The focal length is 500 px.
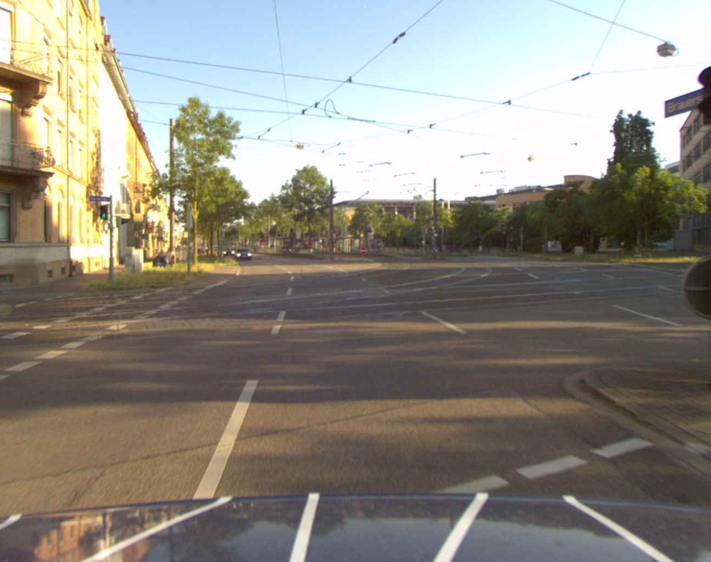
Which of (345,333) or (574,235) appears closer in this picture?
(345,333)

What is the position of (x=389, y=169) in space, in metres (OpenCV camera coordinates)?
(1.52, -5.57, 24.63)

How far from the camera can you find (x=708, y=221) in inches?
209

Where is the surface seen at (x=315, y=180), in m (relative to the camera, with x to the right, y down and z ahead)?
(-5.08, -11.98, 57.95)

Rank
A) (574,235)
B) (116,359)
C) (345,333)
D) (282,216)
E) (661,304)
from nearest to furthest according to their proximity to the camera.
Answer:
(116,359), (345,333), (661,304), (574,235), (282,216)

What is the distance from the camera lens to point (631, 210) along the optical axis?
42.0 meters

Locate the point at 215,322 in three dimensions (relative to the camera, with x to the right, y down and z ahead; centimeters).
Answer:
(-310, 89, 1071)

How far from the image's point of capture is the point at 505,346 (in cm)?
854

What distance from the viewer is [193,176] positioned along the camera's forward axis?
29.8 m

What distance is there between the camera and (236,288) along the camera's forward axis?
18403 mm

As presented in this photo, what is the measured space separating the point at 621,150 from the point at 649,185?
12.5 metres

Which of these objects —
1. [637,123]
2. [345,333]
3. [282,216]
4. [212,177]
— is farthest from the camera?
[282,216]

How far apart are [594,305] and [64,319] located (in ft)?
46.1

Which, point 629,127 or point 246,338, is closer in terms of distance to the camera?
point 246,338

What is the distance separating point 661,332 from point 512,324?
2.71 metres

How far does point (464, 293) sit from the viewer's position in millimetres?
18595

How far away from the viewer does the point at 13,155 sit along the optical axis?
56.2ft

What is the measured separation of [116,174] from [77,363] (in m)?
36.3

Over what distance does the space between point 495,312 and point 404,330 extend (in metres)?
3.99

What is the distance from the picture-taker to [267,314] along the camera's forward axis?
11.9 metres

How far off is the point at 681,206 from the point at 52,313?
4508 centimetres

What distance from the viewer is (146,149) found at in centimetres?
6482

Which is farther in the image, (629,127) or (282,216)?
(282,216)
